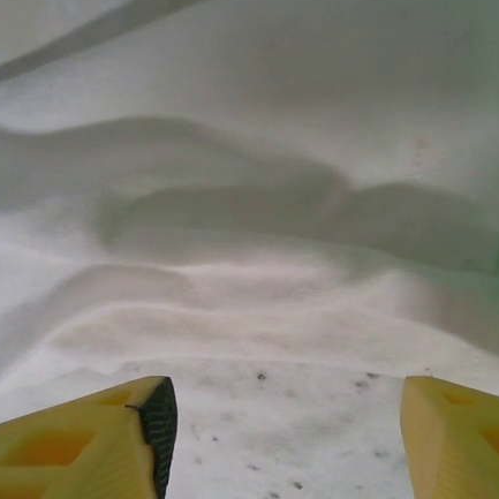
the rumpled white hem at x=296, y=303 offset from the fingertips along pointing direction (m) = 0.039
